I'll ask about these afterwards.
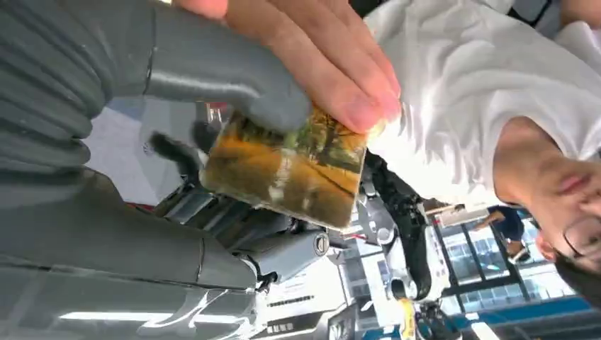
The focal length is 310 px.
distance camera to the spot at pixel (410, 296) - 147 cm
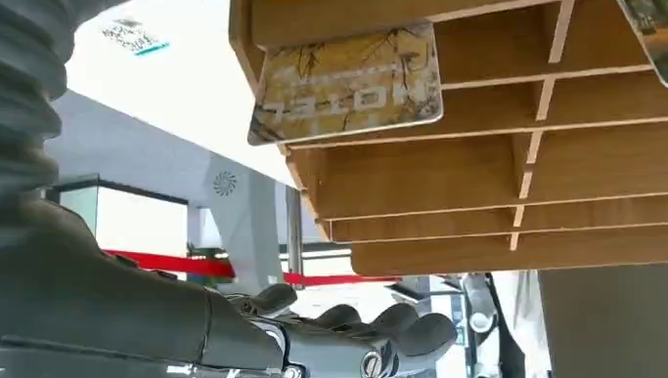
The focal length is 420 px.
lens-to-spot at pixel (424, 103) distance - 12 cm
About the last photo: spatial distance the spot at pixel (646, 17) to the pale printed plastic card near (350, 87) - 8 cm
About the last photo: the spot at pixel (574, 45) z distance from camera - 14 cm
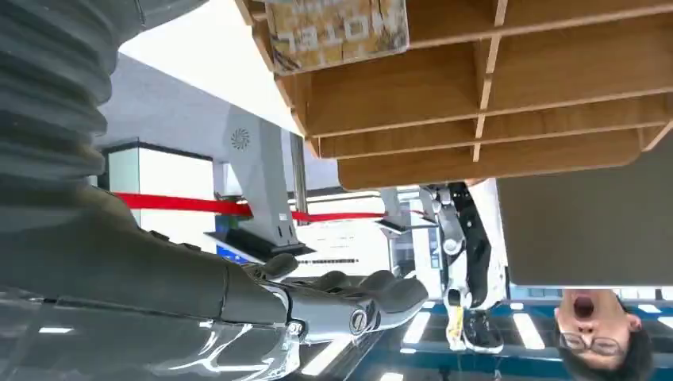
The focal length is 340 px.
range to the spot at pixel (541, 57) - 18 cm
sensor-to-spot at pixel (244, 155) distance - 150 cm
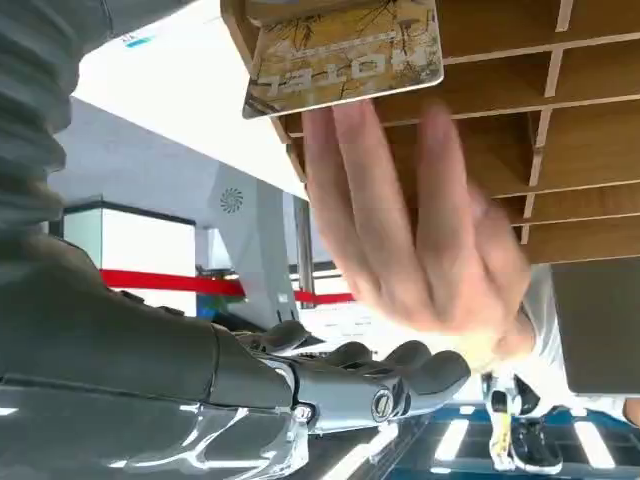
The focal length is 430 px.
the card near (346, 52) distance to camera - 12 cm
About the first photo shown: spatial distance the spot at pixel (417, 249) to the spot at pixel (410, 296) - 27 cm
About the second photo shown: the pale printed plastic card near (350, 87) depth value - 13 cm
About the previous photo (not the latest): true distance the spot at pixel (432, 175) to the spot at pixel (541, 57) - 9 cm
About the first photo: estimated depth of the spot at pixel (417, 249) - 164 cm
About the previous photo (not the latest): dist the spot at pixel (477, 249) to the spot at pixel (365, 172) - 184 cm
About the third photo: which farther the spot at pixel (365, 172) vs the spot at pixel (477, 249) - the spot at pixel (477, 249)
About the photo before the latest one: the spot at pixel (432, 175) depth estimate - 24 cm
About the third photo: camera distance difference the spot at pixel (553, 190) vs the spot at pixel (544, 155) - 7 cm
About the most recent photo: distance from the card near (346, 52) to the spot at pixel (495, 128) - 11 cm
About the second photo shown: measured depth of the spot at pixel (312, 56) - 14 cm
